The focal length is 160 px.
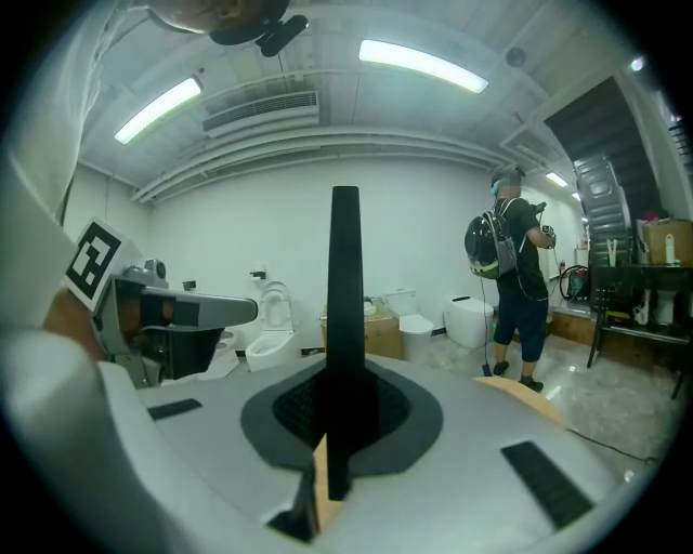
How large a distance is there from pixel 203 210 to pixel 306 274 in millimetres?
1770

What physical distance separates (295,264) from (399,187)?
1607 millimetres

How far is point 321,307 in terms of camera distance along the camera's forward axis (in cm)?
187.9

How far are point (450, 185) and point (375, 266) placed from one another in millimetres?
1656

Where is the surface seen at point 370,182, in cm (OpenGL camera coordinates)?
(30.2, 114.7, -186.3)

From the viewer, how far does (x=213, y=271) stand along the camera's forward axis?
70.61 inches

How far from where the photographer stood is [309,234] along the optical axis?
6.067ft

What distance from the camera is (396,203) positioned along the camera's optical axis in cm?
188.5

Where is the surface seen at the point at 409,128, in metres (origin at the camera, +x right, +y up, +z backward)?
(0.741, 1.716, -1.462)

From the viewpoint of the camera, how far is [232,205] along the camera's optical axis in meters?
1.780

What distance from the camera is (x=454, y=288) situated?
6.404 feet

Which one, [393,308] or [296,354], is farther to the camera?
[393,308]

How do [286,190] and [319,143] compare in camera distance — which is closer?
[319,143]

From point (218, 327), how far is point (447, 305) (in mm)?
2216

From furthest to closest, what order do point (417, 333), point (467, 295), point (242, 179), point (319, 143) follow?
point (467, 295), point (242, 179), point (319, 143), point (417, 333)

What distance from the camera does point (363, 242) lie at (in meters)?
1.873

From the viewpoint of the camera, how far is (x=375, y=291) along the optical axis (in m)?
1.893

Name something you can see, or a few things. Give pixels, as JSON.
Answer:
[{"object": "person", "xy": [517, 284]}]
